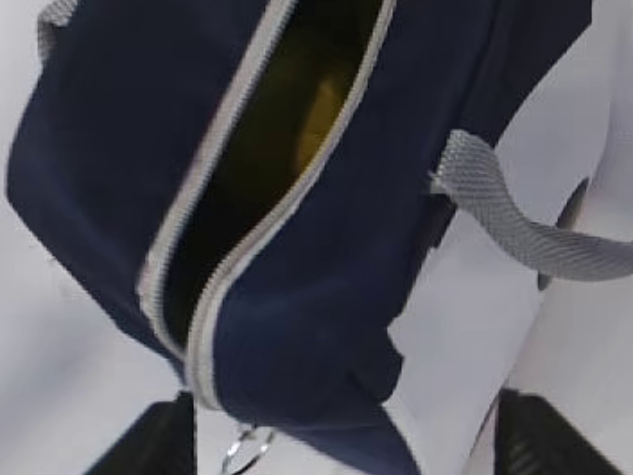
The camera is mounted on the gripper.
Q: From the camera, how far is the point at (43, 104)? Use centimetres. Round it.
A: 25 cm
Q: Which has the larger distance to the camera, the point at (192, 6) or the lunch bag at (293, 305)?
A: the point at (192, 6)
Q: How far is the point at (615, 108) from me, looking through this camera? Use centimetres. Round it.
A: 45 cm
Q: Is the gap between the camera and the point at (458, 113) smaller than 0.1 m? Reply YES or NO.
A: NO
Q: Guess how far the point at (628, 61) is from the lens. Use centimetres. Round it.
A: 46 cm
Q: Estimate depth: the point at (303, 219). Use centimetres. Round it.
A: 22 cm
